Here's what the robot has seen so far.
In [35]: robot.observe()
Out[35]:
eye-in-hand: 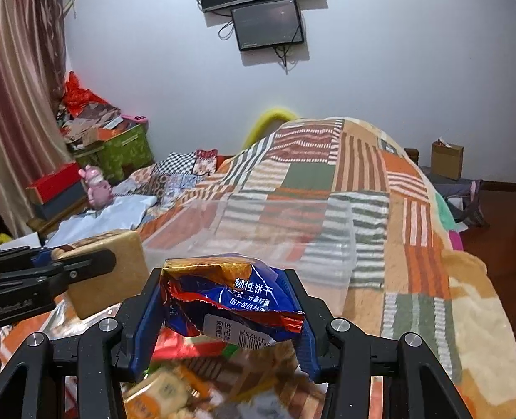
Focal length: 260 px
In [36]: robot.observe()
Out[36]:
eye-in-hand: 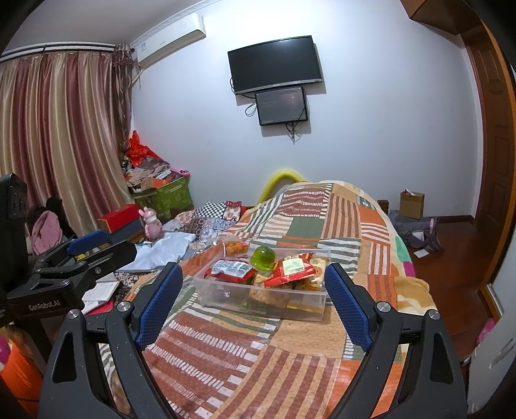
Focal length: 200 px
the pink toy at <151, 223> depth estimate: 113.3 centimetres
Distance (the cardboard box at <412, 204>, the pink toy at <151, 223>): 180.7 centimetres
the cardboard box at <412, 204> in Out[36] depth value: 112.8 centimetres
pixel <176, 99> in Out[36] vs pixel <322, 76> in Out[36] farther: pixel <176, 99> in Out[36]
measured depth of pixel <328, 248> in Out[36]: 51.2 centimetres
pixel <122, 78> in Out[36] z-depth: 150.8 centimetres
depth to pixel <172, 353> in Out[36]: 26.1 centimetres
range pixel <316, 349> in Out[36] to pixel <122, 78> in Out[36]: 266.7 centimetres
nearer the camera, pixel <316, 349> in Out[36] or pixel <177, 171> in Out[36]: pixel <316, 349> in Out[36]
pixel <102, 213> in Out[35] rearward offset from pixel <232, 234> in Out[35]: 43.5 centimetres
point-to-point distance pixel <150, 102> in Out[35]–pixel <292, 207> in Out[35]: 172.7 centimetres
